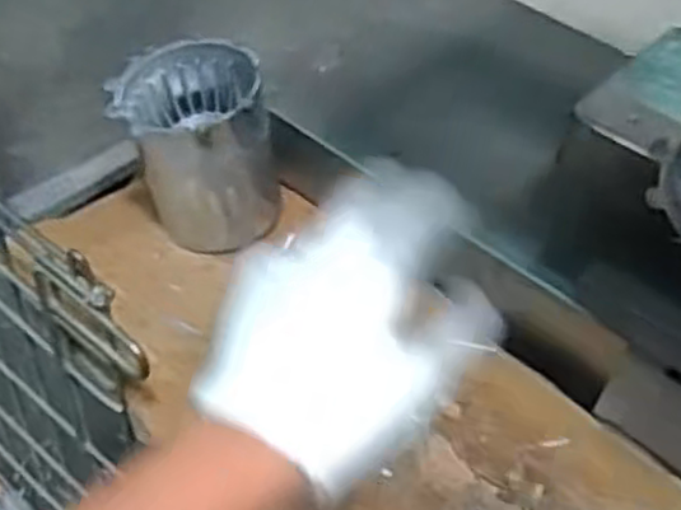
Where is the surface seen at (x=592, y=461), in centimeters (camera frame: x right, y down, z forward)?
(14.1, 11.8, 53.7)

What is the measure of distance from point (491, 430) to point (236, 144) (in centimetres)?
23.1

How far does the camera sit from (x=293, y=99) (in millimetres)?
667

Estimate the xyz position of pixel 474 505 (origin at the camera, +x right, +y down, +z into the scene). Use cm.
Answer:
(7.1, 13.8, 50.8)

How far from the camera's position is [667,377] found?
50.8 centimetres

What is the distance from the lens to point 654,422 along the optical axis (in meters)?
0.531

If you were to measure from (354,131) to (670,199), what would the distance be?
0.233 metres

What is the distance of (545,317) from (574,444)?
0.089 metres

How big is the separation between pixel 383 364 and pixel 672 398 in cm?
18.9

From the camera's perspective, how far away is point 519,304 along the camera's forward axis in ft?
1.998

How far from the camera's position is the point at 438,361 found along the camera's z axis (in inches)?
16.52

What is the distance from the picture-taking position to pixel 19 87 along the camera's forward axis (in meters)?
0.607

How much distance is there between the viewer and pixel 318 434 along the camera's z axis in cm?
40.0

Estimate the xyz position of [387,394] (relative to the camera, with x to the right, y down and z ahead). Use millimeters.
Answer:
(19, 63, 411)

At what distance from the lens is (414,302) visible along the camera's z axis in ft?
1.375

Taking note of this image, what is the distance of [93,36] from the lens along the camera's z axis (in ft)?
2.080
